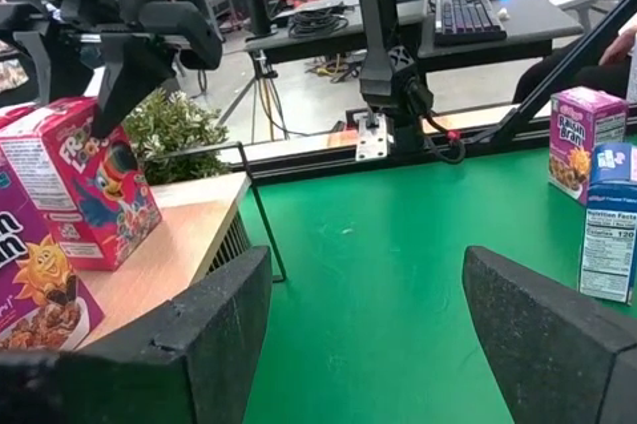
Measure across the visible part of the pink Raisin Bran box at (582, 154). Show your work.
Physical size ≈ 12.7 cm
Opposite edges: (576, 199), (591, 89)
Size in pixels = √((591 − 576)² + (199 − 89)²) = 111 px
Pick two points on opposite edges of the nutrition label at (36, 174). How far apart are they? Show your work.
Physical size ≈ 5.6 cm
Opposite edges: (19, 140), (55, 211)
Size in pixels = √((55 − 19)² + (211 − 140)²) = 80 px
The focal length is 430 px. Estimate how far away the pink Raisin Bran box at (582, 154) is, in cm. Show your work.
Distance from the camera = focal length × physical size / size in pixels = 430 × 12.7 / 111 = 49.2 cm
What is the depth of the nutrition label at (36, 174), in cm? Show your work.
Distance from the camera = focal length × physical size / size in pixels = 430 × 5.6 / 80 = 30.1 cm
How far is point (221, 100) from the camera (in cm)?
367.9
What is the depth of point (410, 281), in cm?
46.3
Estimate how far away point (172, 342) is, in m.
0.060
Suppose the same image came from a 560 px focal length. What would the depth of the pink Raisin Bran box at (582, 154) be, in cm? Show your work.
Distance from the camera = focal length × physical size / size in pixels = 560 × 12.7 / 111 = 64.1 cm
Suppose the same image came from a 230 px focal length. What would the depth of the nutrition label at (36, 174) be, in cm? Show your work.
Distance from the camera = focal length × physical size / size in pixels = 230 × 5.6 / 80 = 16.1 cm
